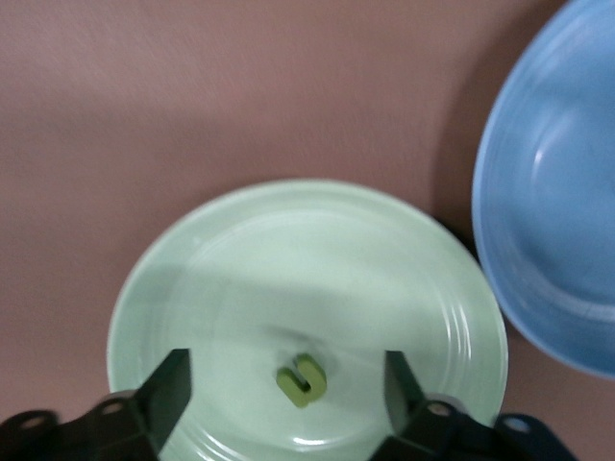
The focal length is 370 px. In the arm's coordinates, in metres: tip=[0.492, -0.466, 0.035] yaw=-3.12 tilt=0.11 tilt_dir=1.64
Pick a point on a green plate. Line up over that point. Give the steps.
Green plate: at (330, 271)
Spot straight below the gripper: (291, 334)
Gap right in the image ≈ 0.021 m
Gap up in the image ≈ 0.036 m
Image right, in the arm's axes = (cos(yaw), sin(yaw)) = (cos(-3.12), sin(-3.12)) = (-1.000, -0.022)
Image up, in the arm's axes = (-sin(yaw), cos(yaw)) = (0.022, -1.000)
Move = gap right * image right + gap up * image up = 0.021 * (-1.000, -0.022) + 0.036 * (0.022, -1.000) = (-0.020, -0.036) m
Goal = tip + move = (0.492, -0.466) + (-0.020, -0.036) = (0.472, -0.502) m
Distance to move = sqrt((-0.020)^2 + (-0.036)^2) = 0.041 m
Lined up before moving (within 0.02 m)? 0.041 >= 0.02, so no
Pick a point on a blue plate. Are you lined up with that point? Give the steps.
Blue plate: at (543, 194)
Spot straight below the gripper: (291, 334)
Gap right in the image ≈ 0.128 m
Gap up in the image ≈ 0.074 m
Image right, in the arm's axes = (cos(yaw), sin(yaw)) = (cos(-3.12), sin(-3.12)) = (-1.000, -0.022)
Image up, in the arm's axes = (-sin(yaw), cos(yaw)) = (0.022, -1.000)
Move = gap right * image right + gap up * image up = 0.128 * (-1.000, -0.022) + 0.074 * (0.022, -1.000) = (-0.126, -0.077) m
Goal = tip + move = (0.492, -0.466) + (-0.126, -0.077) = (0.366, -0.543) m
Distance to move = sqrt((-0.126)^2 + (-0.077)^2) = 0.148 m
Lined up (within 0.02 m)? 0.148 >= 0.02, so no
